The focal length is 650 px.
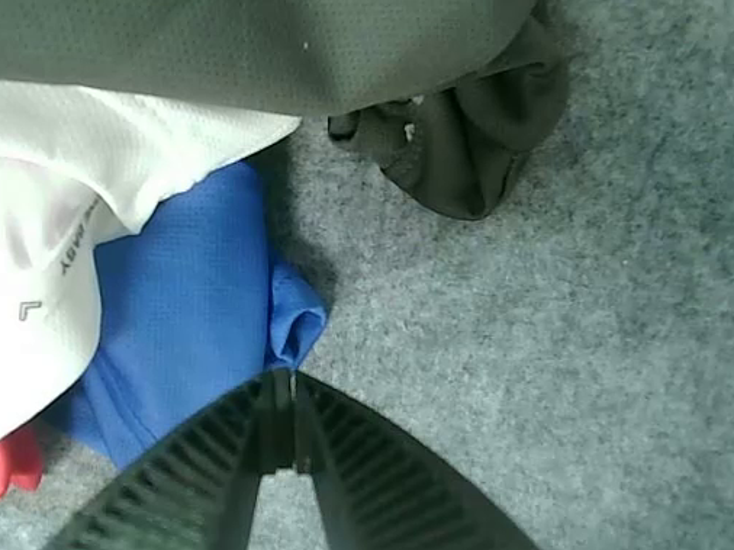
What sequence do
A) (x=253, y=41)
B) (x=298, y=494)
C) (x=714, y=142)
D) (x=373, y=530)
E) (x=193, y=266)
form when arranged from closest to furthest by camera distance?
(x=373, y=530) < (x=253, y=41) < (x=193, y=266) < (x=714, y=142) < (x=298, y=494)

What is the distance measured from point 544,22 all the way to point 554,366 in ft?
0.33

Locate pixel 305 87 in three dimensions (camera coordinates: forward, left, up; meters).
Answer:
(0.132, 0.012, 0.038)

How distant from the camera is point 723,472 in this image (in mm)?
208

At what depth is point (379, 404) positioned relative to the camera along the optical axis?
208 millimetres

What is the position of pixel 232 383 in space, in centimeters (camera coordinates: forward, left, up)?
(18.3, 3.8, -3.1)

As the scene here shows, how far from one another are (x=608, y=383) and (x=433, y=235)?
0.07m

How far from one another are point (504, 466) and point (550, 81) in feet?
0.38

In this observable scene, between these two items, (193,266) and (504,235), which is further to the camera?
(504,235)

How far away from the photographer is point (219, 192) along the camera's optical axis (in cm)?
16.4

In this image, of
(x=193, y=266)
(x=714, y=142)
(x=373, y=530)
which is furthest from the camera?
(x=714, y=142)

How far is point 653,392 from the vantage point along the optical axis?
204mm

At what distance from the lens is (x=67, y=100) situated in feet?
0.41

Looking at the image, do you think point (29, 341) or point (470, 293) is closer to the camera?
point (29, 341)

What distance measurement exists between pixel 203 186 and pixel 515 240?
0.09 m

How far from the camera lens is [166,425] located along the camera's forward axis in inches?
7.13

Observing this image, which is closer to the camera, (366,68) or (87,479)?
(366,68)

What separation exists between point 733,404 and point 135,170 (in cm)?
18.3

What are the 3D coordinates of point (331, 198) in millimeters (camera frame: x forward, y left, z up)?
(196, 11, 23)

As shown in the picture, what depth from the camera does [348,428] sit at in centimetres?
10.9

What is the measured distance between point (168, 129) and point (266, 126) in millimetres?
26

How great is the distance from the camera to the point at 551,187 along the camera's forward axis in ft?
0.64

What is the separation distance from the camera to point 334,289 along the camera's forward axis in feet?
0.66
